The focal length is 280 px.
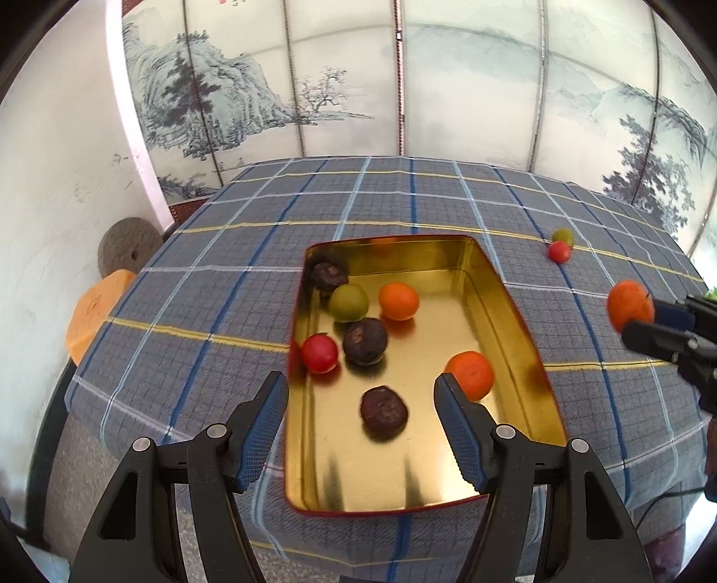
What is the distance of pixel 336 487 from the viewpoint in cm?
16.3

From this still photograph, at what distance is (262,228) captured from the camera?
40.4cm

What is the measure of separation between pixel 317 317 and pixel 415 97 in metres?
0.864

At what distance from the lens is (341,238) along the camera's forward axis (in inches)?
14.34

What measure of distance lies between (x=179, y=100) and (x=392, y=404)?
5.215 ft

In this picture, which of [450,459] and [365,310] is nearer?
[450,459]

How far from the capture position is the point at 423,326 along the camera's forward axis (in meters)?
0.255

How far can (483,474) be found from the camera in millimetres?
61

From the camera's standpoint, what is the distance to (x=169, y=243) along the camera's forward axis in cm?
40.9

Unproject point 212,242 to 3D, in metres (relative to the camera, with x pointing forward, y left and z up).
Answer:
(0.393, 0.238, 0.099)

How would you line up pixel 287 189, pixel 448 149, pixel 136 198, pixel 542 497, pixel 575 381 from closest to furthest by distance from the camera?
pixel 542 497, pixel 575 381, pixel 287 189, pixel 448 149, pixel 136 198

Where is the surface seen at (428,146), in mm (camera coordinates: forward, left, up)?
(843, -245, 557)

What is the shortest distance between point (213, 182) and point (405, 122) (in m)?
1.061

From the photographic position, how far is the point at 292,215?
1.385 ft

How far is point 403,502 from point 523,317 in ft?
0.700

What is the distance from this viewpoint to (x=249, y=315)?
0.280 meters

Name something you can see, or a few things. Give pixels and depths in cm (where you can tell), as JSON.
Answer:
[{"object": "gold tin tray", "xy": [501, 293], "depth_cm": 22.0}, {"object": "orange stool", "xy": [91, 314]}, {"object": "painted folding screen", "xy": [402, 89], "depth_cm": 70.3}, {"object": "round grey stone", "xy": [128, 245], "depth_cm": 111.4}]
